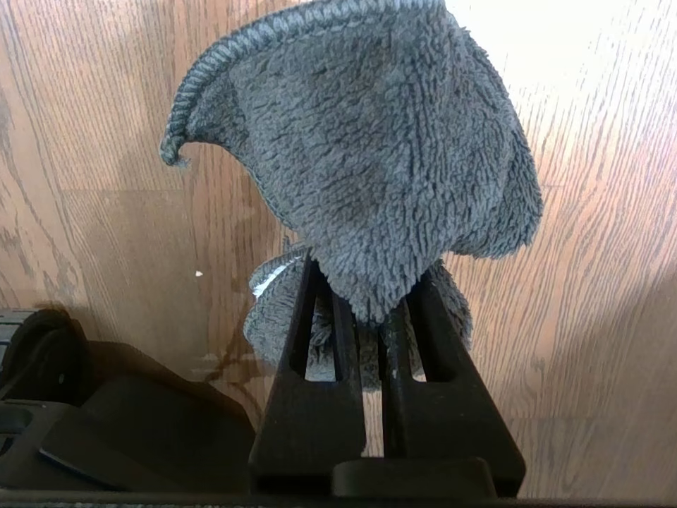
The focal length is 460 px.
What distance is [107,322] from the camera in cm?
50.8

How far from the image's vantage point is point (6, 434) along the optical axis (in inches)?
13.05

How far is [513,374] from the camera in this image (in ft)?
1.826

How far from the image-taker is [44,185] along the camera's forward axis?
438mm

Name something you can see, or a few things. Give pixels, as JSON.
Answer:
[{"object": "cloth", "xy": [379, 170]}]

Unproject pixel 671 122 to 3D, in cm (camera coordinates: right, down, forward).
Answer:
(30.8, -12.2, 42.8)

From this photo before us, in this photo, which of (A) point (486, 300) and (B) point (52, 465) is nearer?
(B) point (52, 465)

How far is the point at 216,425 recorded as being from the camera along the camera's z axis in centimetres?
49.6

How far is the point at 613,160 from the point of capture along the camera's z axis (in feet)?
1.455

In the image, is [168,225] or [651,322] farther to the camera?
[651,322]

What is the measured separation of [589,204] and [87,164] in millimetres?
496

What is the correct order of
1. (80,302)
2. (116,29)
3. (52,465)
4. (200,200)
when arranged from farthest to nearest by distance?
(80,302), (200,200), (116,29), (52,465)

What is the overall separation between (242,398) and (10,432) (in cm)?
25.9

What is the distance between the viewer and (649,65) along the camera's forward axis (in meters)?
0.406

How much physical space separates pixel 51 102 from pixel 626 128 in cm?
53.2

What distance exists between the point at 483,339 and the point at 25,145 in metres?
0.519

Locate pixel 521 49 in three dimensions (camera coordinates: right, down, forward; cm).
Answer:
(15.8, -17.7, 39.7)

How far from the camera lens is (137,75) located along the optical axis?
396mm
